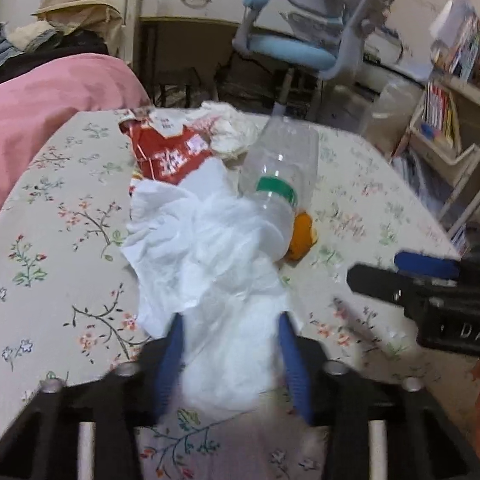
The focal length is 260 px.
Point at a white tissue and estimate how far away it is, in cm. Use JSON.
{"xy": [197, 261], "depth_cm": 13.3}
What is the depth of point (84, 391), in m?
0.064
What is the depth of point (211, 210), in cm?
15.1
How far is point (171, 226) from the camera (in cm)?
14.7
